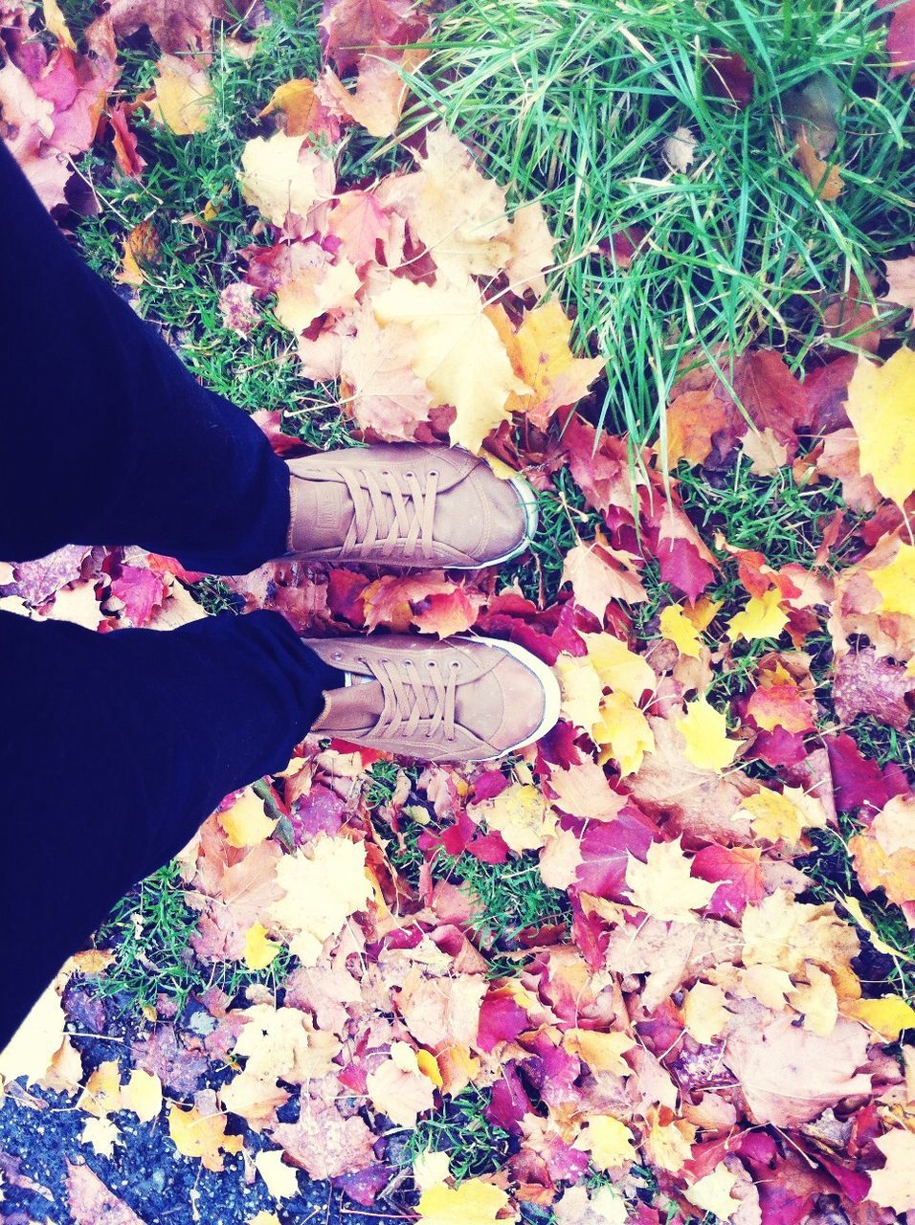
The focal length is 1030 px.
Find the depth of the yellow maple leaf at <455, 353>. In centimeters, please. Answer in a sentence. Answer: The depth is 80.8 centimeters.
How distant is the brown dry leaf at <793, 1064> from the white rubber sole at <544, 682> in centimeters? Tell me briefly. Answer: Estimated: 37.2 centimeters.
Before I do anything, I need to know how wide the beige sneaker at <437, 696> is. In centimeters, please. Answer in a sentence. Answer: It measures about 10.2 centimeters.
